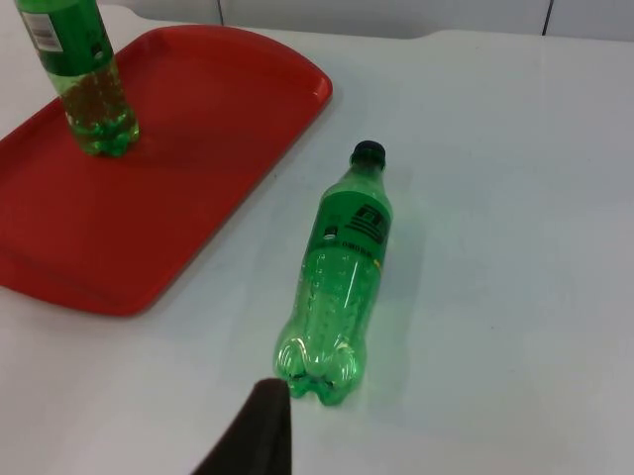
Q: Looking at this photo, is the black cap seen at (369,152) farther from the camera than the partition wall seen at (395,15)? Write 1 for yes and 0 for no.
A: 0
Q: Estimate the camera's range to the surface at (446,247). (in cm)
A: 51.0
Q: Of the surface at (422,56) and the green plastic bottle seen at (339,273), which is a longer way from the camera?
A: surface at (422,56)
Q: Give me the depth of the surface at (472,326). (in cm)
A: 45.9
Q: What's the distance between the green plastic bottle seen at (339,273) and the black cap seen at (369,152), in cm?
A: 15.0
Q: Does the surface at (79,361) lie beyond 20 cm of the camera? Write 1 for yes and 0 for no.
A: 1
